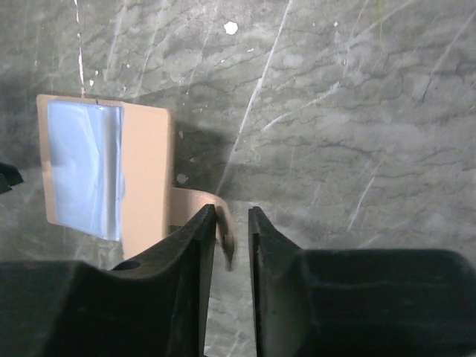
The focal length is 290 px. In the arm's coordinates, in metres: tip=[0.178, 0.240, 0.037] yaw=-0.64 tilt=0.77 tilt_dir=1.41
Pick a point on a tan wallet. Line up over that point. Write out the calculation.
Tan wallet: pixel (154, 206)
Where the gripper would land: (257, 196)
Error right in the image: about -0.048 m
Error up in the image: about -0.003 m
Image right, in the arm's axes = (cos(yaw), sin(yaw)) = (cos(-0.64), sin(-0.64)) = (0.802, -0.597)
Image up, in the arm's axes = (-sin(yaw), cos(yaw)) = (0.597, 0.802)
Move = error right * image right + error up * image up = -0.048 * (0.802, -0.597) + (-0.003) * (0.597, 0.802) = (-0.040, 0.026) m
New position = tip + move = (0.178, 0.240) + (-0.040, 0.026) = (0.138, 0.266) m
Length of the move = sqrt((-0.040)^2 + 0.026^2) = 0.048 m
Already lined up (within 0.02 m)? 0.048 >= 0.02, so no
